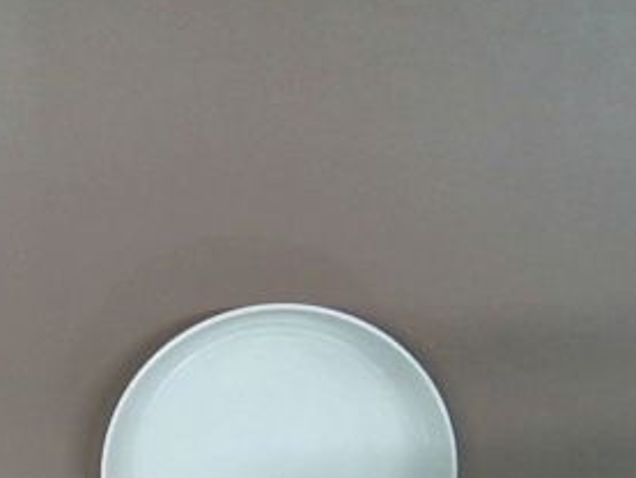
Q1. Tell me how far into the scene the beige plate at pixel (278,472) sits, measured from the camera. (in inches)
A1. About 19.9 inches.

Q2. Depth to point (283,93), please. (in inches)
A2. About 19.3 inches.

Q3. Need depth of point (28,83) from the camera. (in inches)
A3. About 18.4 inches.

